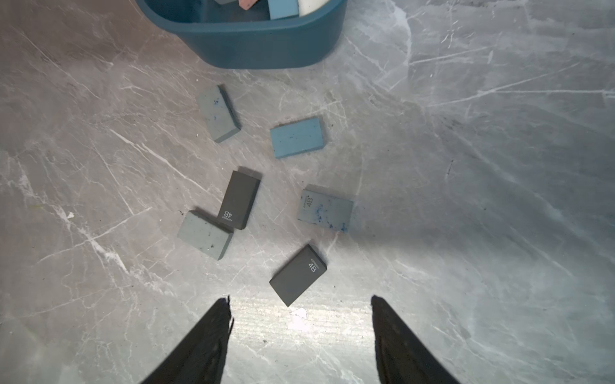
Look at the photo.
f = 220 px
Input: Give the depth of point <204, 209> relative to the camera. Answer in m. Leave out the unit.
Output: 0.204
Input: How far back from the lens is point <207, 365>, in m? Leave out the unit.
Output: 0.078
Input: What's the range from the camera to point <307, 309>, in m? Leave out the unit.
Output: 0.186
